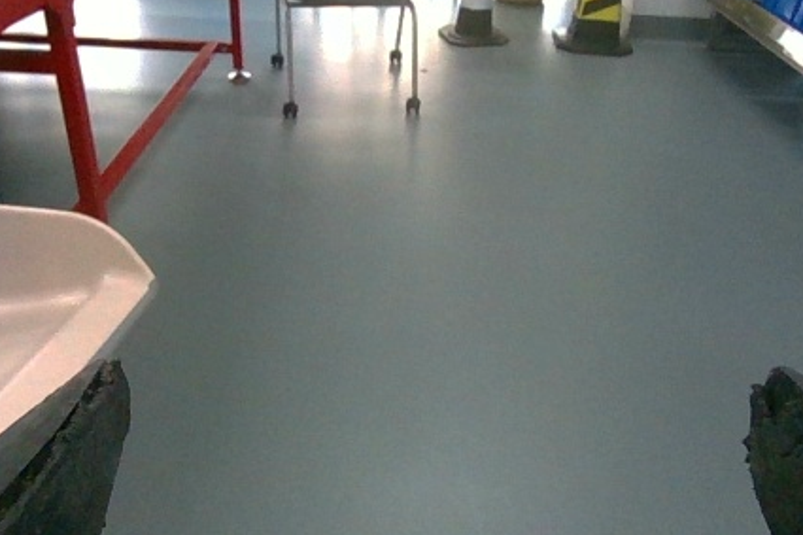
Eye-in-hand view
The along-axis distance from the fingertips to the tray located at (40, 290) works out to 6.4 inches.
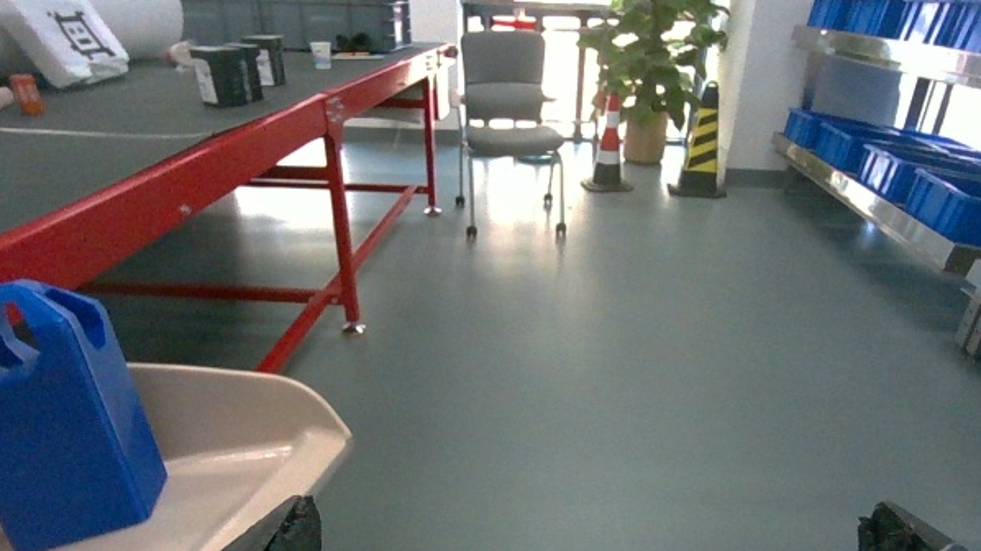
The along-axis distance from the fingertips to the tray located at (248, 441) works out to 6.3 inches.
